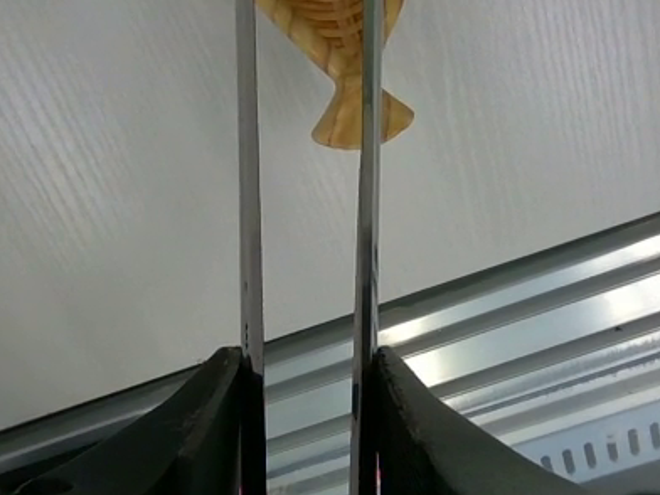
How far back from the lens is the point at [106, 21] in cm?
23.9
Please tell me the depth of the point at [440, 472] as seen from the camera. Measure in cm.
7.8
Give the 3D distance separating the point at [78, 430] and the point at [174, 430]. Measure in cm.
24.9
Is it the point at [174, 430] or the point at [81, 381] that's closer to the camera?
point at [174, 430]
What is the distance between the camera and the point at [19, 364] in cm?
29.9
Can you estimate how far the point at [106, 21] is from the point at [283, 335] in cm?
15.1
